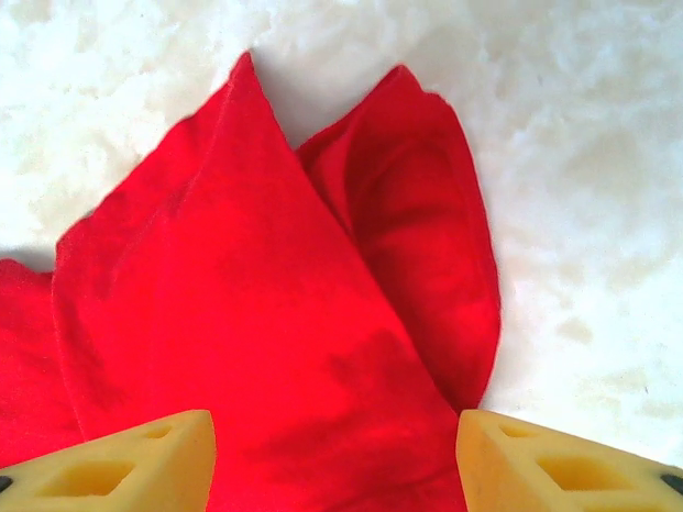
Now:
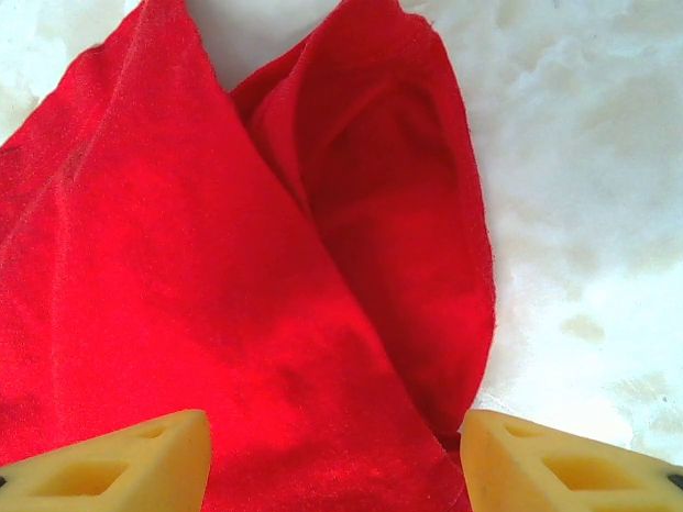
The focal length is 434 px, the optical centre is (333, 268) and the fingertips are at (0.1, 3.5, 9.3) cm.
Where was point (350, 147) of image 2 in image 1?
[384, 190]
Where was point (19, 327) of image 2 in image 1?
[125, 329]
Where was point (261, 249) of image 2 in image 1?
[318, 266]
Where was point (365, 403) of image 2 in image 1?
[398, 385]
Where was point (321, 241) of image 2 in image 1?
[363, 261]
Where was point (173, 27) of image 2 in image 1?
[252, 102]
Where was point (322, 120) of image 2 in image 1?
[364, 170]
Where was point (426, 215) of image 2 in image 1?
[443, 241]
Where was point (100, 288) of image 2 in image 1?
[193, 296]
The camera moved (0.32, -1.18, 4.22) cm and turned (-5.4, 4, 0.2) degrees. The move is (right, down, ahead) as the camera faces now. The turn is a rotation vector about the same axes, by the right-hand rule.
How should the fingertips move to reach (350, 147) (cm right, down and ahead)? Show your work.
Match in image 1: (384, 190)
Lens distortion: small
Without the rotation = (384, 190) rotated by (5.4, -4, -0.2) degrees = (354, 147)
Parallax in x = 354 - 350 = 4 px, too small to triangulate
Depth ≈ 14.8 cm
Right of the camera = (x - centre x) × depth / focal length = (350 - 333) × 14.8 / 434 = 0.6 cm
Down from the camera = (y - centre y) × depth / focal length = (147 - 268) × 14.8 / 434 = -4.1 cm
Offset = (right, down, depth) - fingertips = (0.6, -4.1, 14.8) - (0.1, 3.5, 9.3) = (0.5, -7.6, 5.5) cm
Would the fingertips close on that exact spot? no
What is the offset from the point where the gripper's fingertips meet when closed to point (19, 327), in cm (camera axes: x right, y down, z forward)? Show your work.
Match in image 1: (125, 329)
Lens distortion: small
Without the rotation = (125, 329) rotated by (5.4, -4, -0.2) degrees = (89, 290)
Parallax in x = 89 - 19 = 70 px
Pixels from centre = 89 - 333 = -244 px
Depth = (focal length × move right - pixels from centre × move ahead) / parallax = (434 × 0.32 - (-244) × 4.22) / 70 = (138.88 - (-1029.68)) / 70 = 1168.56 / 70 = 16.7 cm
Right of the camera ≈ -12.3 cm
Down from the camera ≈ 2.3 cm
Offset = (right, down, depth) - fingertips = (-12.3, 2.3, 16.7) - (0.1, 3.5, 9.3) = (-12.4, -1.2, 7.4) cm
Would the fingertips close on that exact spot? no
